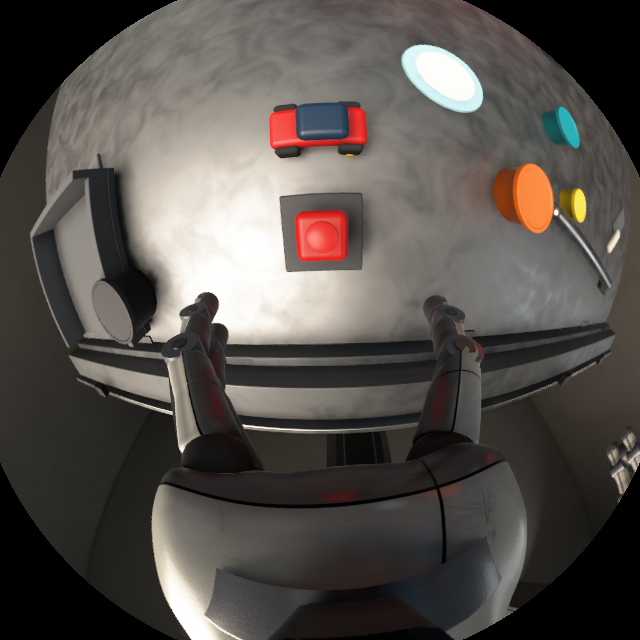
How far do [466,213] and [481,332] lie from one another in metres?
0.209

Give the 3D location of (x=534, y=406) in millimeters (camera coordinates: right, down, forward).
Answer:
(2686, 1083, 1492)

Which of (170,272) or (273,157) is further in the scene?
(170,272)

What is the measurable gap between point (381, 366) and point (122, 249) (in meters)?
0.447

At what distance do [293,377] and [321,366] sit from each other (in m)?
0.043

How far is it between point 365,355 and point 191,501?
27.9cm

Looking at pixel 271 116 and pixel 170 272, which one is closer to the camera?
pixel 271 116

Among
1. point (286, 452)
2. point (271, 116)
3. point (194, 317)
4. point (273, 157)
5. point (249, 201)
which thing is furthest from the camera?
point (286, 452)

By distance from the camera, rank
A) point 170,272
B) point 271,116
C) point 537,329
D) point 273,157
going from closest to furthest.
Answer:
point 271,116
point 273,157
point 170,272
point 537,329

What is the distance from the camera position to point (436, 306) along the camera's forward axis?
0.114 metres

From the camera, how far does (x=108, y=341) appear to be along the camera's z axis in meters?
0.330

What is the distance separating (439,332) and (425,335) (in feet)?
0.768

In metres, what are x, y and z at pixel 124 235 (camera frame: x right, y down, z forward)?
(-0.323, -0.140, 0.222)

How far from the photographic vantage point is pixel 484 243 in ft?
0.730

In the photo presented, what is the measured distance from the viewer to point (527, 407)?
1524mm

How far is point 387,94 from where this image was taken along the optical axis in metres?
0.135

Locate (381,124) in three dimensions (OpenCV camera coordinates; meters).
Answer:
(0.070, -0.223, 0.160)

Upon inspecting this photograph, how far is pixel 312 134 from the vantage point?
0.143 meters

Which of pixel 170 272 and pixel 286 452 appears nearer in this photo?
pixel 170 272

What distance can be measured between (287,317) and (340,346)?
0.288 ft

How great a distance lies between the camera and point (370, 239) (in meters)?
0.235

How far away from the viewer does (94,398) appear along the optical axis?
3.473 ft

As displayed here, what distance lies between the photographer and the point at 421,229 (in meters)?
0.224
